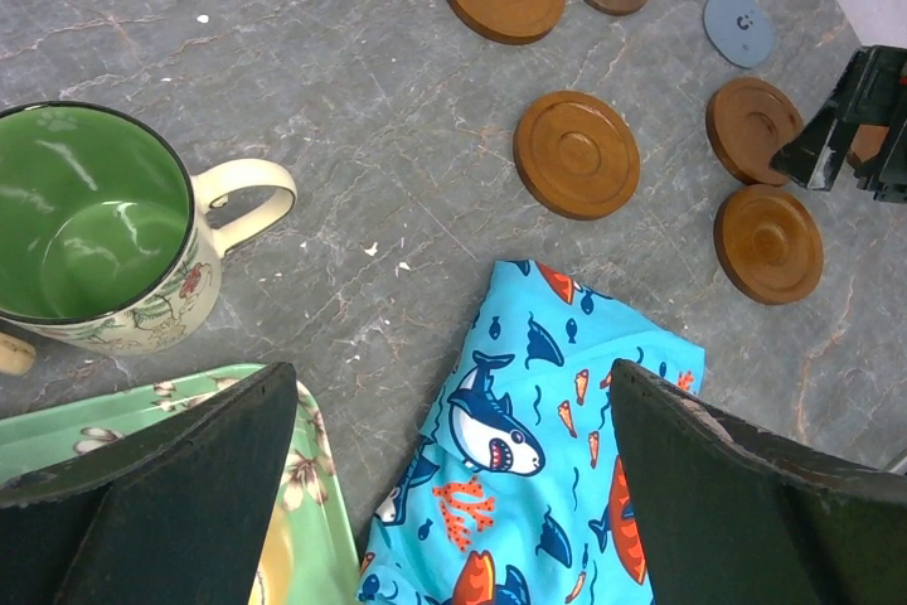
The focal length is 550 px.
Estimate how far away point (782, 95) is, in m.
0.523
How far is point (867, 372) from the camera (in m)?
0.490
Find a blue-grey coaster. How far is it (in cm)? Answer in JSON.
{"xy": [740, 28], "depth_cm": 53.8}
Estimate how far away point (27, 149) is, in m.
0.248
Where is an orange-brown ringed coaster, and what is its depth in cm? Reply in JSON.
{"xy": [753, 122], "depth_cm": 50.6}
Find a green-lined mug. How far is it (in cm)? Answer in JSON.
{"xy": [72, 240], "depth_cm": 31.5}
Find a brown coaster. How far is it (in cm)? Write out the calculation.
Location: (576, 148)
Endpoints: (529, 108), (624, 203)
Apparent size = sqrt((624 - 529)^2 + (203 - 108)^2) = 134 px
Actual size: about 10.8 cm
Depth = focal length * actual size / apparent size = 550 * 10.8 / 134 = 44.3 cm
